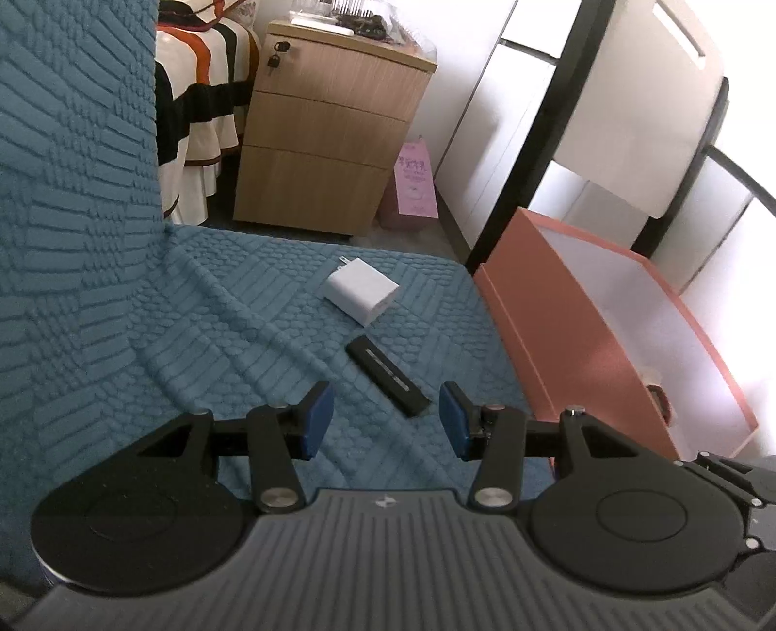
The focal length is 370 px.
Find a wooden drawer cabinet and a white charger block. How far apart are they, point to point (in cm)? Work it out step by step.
Wooden drawer cabinet: at (325, 141), depth ≈ 83.8 cm
White charger block: at (362, 290), depth ≈ 32.9 cm
Difference in the image plane ≈ 41.3 cm
Depth difference = 83.8 − 32.9 = 50.9 cm
Total distance = √(difference in the image plane² + depth difference²) = √(41.3² + 50.9²) = 65.5 cm
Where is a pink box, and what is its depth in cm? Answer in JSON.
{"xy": [558, 340], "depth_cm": 30.6}
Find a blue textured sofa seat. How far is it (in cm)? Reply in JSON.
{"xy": [252, 330], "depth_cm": 29.0}
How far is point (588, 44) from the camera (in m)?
0.27
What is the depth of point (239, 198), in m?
0.90
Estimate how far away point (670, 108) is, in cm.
33.3
